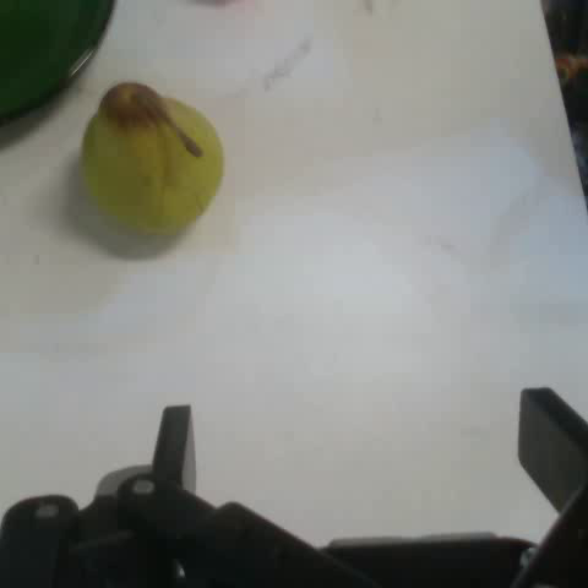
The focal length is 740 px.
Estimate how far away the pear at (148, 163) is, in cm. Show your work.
Physical size ≈ 7.8 cm
Edges: (85, 132), (214, 196)
Apparent size = √((214 − 85)² + (196 − 132)²) = 144 px
Distance = focal length × physical size ÷ apparent size = 740 × 7.8 ÷ 144 = 40.1 cm
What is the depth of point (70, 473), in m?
0.401
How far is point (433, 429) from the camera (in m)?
0.433
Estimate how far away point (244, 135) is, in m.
0.466
